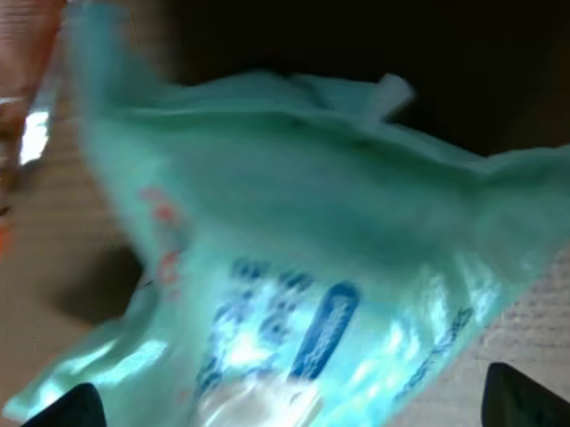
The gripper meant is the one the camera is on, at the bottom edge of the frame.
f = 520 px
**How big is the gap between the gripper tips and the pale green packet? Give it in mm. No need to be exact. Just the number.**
39

